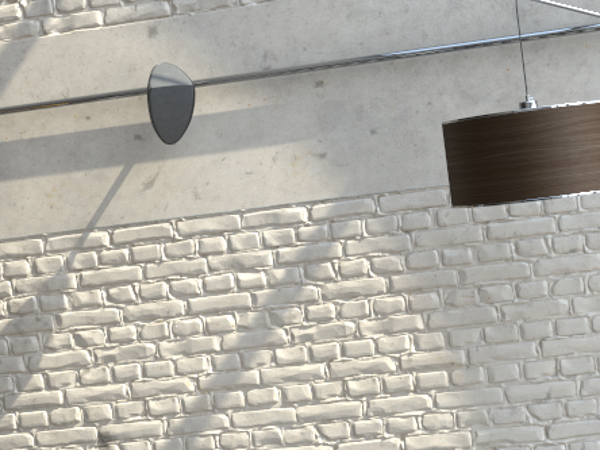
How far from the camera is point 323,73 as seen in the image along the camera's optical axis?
4.58 m

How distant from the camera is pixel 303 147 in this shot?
4.61 meters

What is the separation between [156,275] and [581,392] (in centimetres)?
171

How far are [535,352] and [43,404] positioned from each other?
1.97 m

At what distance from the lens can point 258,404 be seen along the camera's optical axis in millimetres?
4699

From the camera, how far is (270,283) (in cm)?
467

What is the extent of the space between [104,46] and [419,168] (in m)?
1.33

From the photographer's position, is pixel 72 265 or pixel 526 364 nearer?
pixel 526 364

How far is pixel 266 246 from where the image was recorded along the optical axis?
4.66 meters

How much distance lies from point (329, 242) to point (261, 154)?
43cm

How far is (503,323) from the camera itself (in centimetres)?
452

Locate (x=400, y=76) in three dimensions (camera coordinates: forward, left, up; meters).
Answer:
(4.53, -0.38, 0.56)

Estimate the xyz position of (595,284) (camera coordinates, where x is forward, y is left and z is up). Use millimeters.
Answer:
(4437, -1105, -222)

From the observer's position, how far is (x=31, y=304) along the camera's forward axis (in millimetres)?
4845

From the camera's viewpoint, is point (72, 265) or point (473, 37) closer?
point (473, 37)

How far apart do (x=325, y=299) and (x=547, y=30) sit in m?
1.32

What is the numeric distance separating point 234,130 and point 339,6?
628mm

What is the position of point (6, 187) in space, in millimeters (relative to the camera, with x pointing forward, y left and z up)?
(4837, 1176, 152)

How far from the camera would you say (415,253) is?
15.0ft

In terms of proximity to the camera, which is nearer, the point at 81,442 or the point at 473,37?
the point at 473,37

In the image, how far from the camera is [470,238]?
451cm
